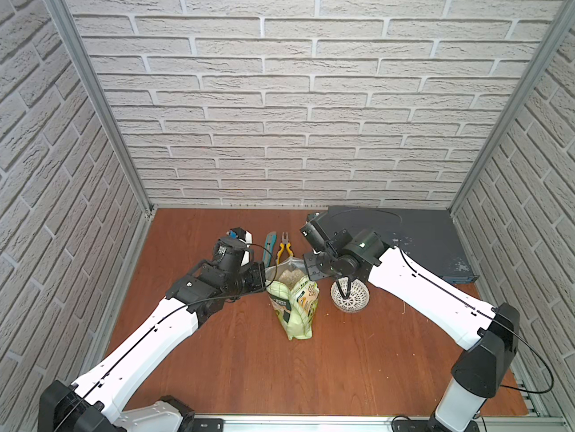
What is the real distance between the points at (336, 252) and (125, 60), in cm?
77.0
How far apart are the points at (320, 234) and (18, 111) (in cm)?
65.5
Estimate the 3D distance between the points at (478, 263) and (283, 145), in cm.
78.9
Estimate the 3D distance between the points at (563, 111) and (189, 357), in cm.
113.6
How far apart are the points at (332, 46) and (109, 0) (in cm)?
54.4
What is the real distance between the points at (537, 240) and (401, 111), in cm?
51.8
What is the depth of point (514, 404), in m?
0.809
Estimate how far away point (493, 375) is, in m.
0.443
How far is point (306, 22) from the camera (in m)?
0.787
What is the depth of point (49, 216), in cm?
74.7
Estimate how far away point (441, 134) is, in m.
1.030
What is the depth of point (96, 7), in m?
0.769
